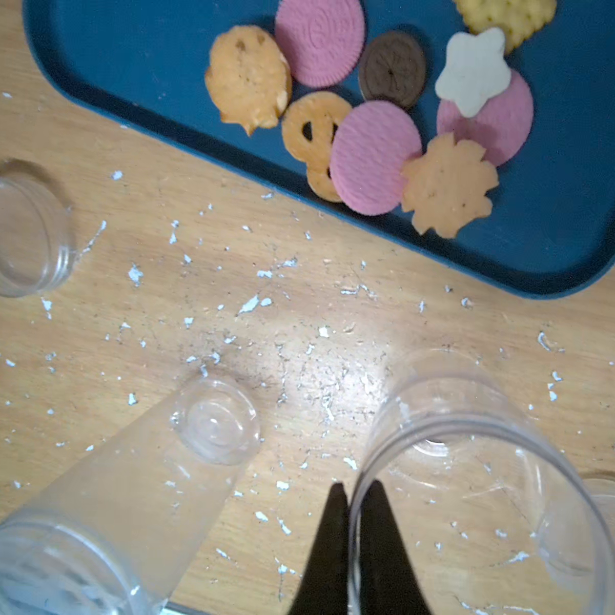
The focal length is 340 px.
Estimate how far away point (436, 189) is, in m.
0.158
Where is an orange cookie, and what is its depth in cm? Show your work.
Position in the image: (246, 78)
Edge pixels: (210, 96), (286, 62)
Apparent span = sqrt((286 - 210)**2 + (96 - 62)**2) = 83 px
Real span ~ 4.0 cm
Depth = focal length * real span / apparent span = 340 * 4.0 / 83 = 16.4 cm
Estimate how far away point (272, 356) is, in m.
0.207
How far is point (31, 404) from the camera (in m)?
0.239
